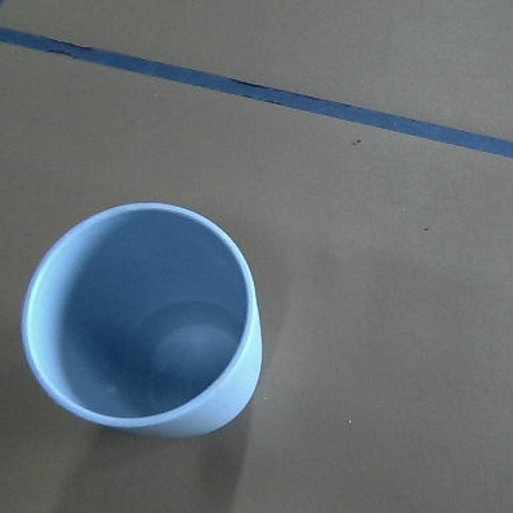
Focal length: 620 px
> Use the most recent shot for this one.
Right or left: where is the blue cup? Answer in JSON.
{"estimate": "left"}
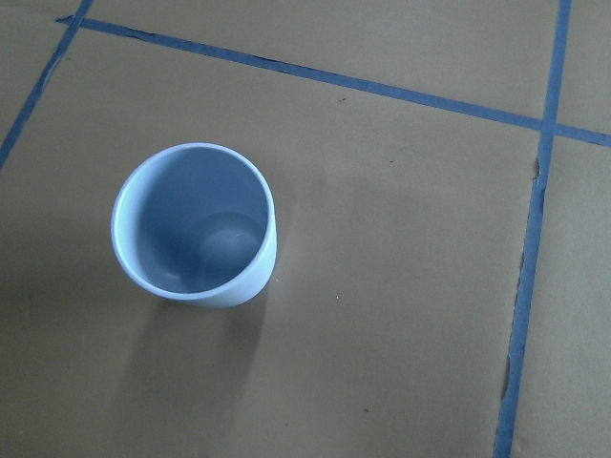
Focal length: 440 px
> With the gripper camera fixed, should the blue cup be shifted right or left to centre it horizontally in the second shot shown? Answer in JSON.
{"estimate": "right"}
